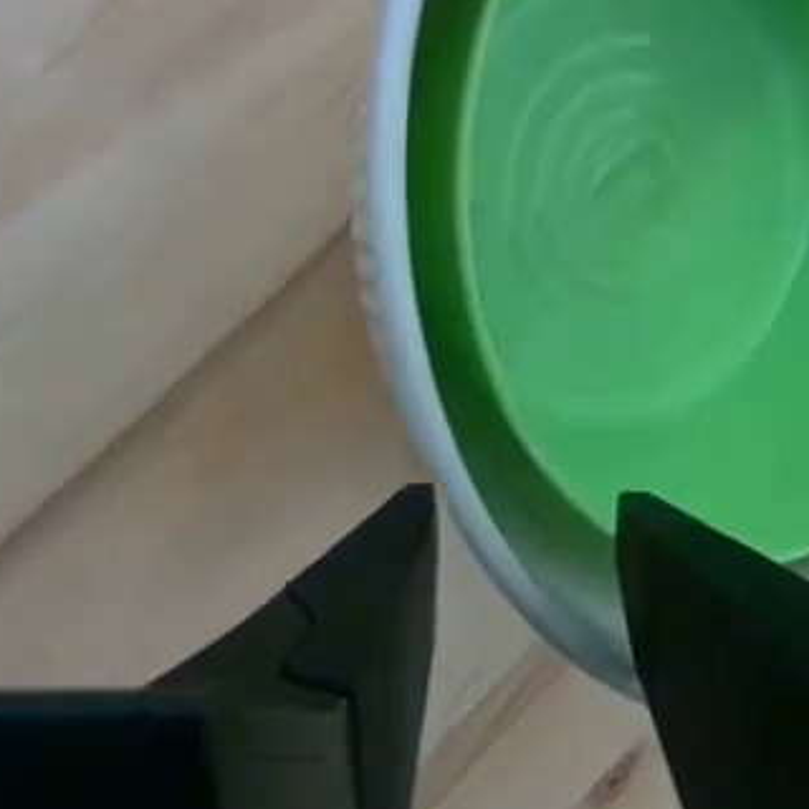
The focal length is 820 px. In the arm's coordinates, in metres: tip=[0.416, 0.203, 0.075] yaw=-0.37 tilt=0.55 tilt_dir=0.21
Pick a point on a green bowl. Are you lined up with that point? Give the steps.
Green bowl: at (749, 195)
Going straight down, the gripper lands at: (530, 524)
Error right in the image ≈ 0.082 m
Error up in the image ≈ 0.055 m
Image right, in the arm's axes = (cos(yaw), sin(yaw)) = (cos(-0.37), sin(-0.37)) = (0.932, -0.362)
Image up, in the arm's axes = (-sin(yaw), cos(yaw)) = (0.362, 0.932)
Move = error right × image right + error up × image up = 0.082 × (0.932, -0.362) + 0.055 × (0.362, 0.932) = (0.096, 0.022) m
Goal = tip + move = (0.416, 0.203) + (0.096, 0.022) = (0.512, 0.225) m
Length of the move = √(0.096² + 0.022²) = 0.098 m
Lined up (within 0.02 m)? 0.098 ≥ 0.02, so no
